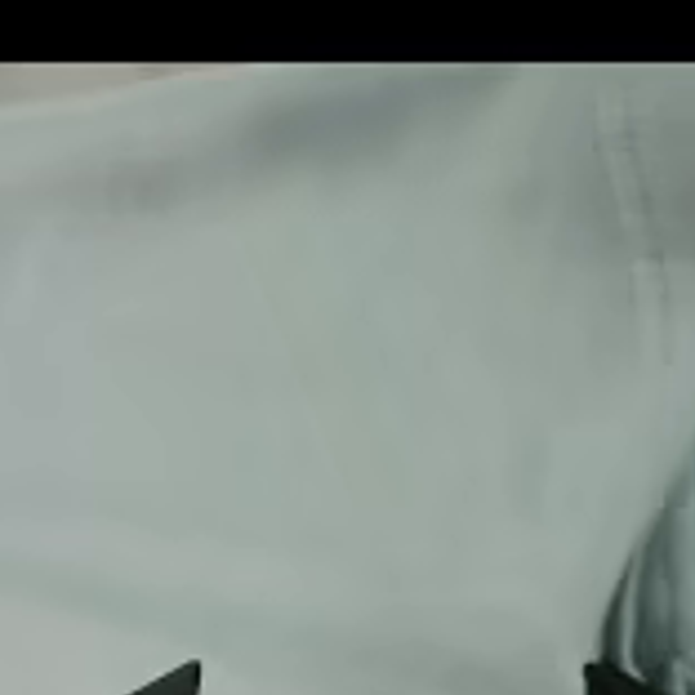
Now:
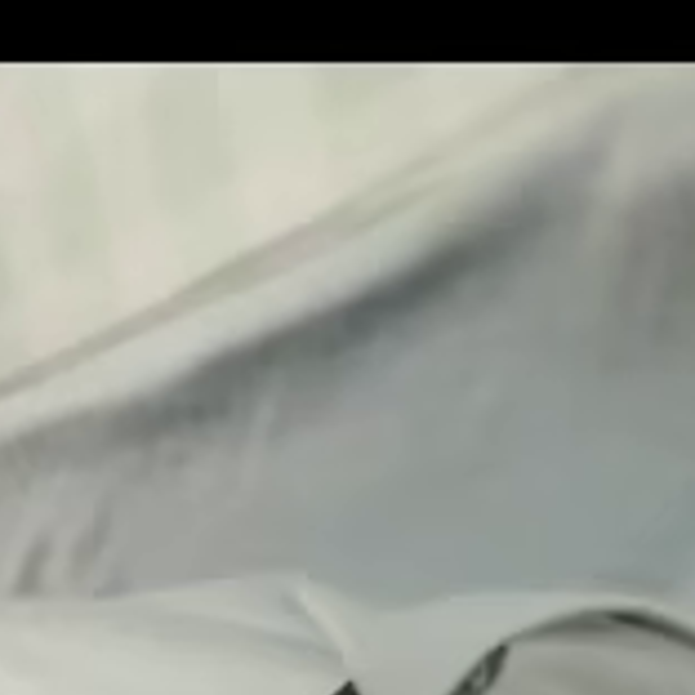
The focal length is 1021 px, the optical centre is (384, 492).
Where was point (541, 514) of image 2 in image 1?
[360, 426]
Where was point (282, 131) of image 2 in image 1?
out of view
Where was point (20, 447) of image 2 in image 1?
out of view
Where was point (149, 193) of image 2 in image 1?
out of view
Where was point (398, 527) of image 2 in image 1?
[197, 416]
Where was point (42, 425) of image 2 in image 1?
out of view
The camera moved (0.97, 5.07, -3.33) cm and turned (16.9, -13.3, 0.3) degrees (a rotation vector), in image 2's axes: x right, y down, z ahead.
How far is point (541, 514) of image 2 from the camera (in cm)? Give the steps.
Same point in image 1: (360, 426)
Lens distortion: small
With the camera's turn undone = (360, 426) rotated by (-16.9, 13.3, -0.3) degrees = (605, 734)
Parallax in y = 734 - 514 = 220 px
Pixels from centre = 734 - 492 = 242 px
Depth = (focal length · move down - pixels from centre · move ahead) / parallax = (1021 · 5.07 - 242 · (-3.33)) / 220 = (5176.47 - (-805.86)) / 220 = 5982.33 / 220 = 27.2 cm
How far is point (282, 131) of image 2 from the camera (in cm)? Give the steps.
Same point in image 1: out of view, so can't triangulate
Depth by eye ≈ 29.6 cm
